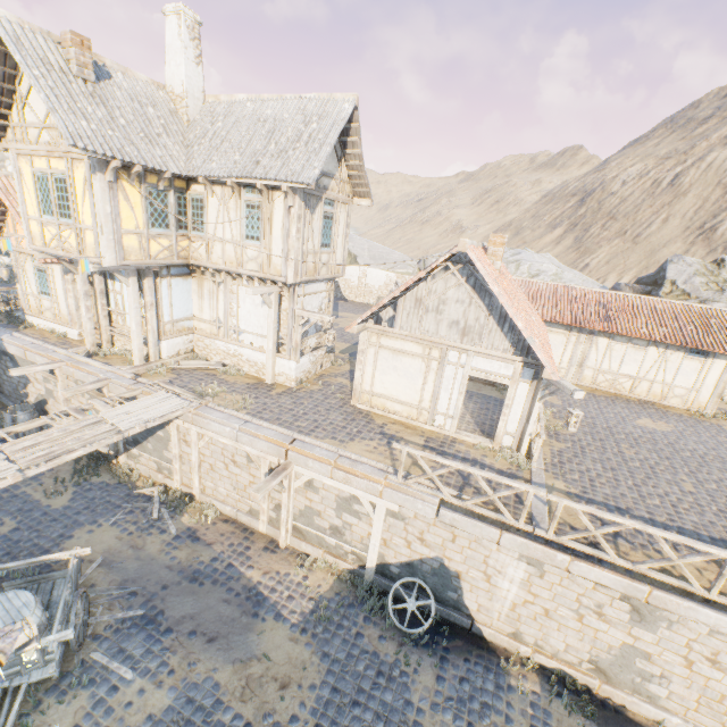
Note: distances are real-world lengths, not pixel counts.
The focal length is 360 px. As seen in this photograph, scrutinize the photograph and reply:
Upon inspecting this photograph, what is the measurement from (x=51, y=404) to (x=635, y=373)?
25.7 m

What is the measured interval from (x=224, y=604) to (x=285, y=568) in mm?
1768

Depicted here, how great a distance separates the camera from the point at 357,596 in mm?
9812

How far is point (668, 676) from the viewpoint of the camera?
7.66 m

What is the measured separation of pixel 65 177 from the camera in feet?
35.6

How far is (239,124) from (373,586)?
1551 cm

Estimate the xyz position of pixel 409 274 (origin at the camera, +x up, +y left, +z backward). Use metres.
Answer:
(8.22, -4.24, -33.50)

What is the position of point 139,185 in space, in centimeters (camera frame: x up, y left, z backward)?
(558, 704, -1141)

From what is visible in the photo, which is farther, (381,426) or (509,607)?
(381,426)

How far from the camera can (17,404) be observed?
14438 millimetres

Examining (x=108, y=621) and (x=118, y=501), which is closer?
(x=108, y=621)

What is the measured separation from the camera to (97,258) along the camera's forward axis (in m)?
11.2

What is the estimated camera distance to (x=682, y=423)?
15398 millimetres

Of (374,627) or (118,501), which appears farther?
(118,501)

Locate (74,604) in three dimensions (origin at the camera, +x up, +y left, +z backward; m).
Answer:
(-5.07, 6.07, -7.63)

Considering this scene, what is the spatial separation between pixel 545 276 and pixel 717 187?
3702cm

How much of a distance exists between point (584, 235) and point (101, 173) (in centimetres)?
6143

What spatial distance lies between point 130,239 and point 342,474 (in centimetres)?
992

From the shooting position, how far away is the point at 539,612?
847cm

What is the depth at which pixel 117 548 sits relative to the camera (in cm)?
1030

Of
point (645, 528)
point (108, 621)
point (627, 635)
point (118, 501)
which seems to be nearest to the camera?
point (645, 528)

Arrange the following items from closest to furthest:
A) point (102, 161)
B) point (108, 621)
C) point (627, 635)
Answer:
1. point (627, 635)
2. point (108, 621)
3. point (102, 161)

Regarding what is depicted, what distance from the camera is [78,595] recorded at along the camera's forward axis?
7.80 m
